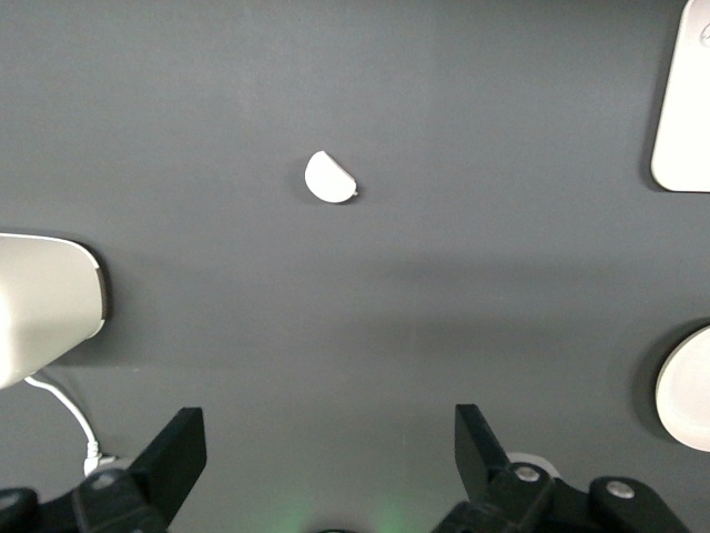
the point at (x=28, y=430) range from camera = 62 centimeters.
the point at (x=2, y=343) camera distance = 39 centimeters.
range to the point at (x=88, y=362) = 59 centimeters.
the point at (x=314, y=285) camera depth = 55 centimeters.
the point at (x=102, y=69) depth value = 49 centimeters.
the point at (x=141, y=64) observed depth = 49 centimeters.
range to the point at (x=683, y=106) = 49 centimeters.
